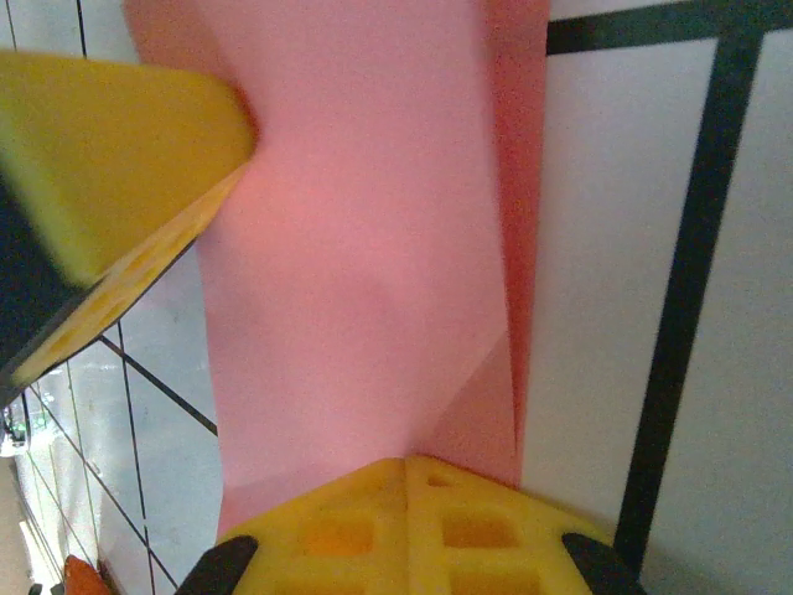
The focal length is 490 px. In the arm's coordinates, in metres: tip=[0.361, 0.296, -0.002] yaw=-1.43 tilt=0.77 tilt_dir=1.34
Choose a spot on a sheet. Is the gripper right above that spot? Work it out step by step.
Sheet: pixel (361, 248)
Where the gripper would land: (406, 483)
Gap right in the picture: about -0.007 m
Gap up in the picture: about 0.044 m
Picture right, in the arm's axes = (cos(yaw), sin(yaw)) = (cos(-1.43), sin(-1.43)) = (0.140, -0.990)
Picture up, in the arm's axes = (-sin(yaw), cos(yaw)) = (0.990, 0.140)
Move = gap right * picture right + gap up * picture up = -0.007 * (0.140, -0.990) + 0.044 * (0.990, 0.140) = (0.043, 0.013) m
Goal = tip + move = (0.361, 0.296) + (0.043, 0.013) = (0.404, 0.309) m
Length of the move = sqrt(0.043^2 + 0.013^2) = 0.045 m
Lined up (within 0.02 m)? 0.045 >= 0.02, so no
